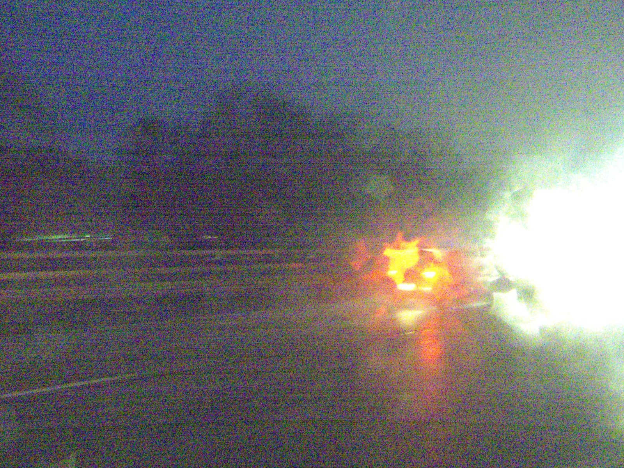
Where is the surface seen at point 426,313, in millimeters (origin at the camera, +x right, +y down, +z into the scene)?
(2426, 1607, 7974)

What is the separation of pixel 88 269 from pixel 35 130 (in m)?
33.3

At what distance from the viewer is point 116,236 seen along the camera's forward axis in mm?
32748

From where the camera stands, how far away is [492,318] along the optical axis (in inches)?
285

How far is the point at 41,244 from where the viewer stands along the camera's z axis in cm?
988

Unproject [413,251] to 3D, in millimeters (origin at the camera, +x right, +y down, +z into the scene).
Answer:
(2324, 390, 8713)

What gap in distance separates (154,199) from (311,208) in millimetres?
26914

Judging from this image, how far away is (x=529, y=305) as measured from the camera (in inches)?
337

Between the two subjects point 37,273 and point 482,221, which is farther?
point 482,221

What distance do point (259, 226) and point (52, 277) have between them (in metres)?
33.5

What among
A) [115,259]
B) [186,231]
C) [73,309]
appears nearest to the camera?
[73,309]

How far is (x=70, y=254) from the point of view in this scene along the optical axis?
10205 mm

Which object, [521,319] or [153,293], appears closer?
[521,319]

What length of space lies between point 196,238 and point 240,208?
6.64 m

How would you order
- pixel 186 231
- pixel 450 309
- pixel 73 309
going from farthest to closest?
pixel 186 231 > pixel 73 309 > pixel 450 309

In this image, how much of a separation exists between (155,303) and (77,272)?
1.84m

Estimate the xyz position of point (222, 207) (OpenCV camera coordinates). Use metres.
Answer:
(-10.01, -2.86, 43.77)

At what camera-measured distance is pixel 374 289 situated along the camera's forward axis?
27.3 feet

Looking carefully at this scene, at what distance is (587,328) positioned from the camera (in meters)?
6.21

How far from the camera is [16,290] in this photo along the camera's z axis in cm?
816

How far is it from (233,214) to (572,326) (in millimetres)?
40040

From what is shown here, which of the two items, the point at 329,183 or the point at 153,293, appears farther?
the point at 329,183

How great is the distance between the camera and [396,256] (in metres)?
8.45
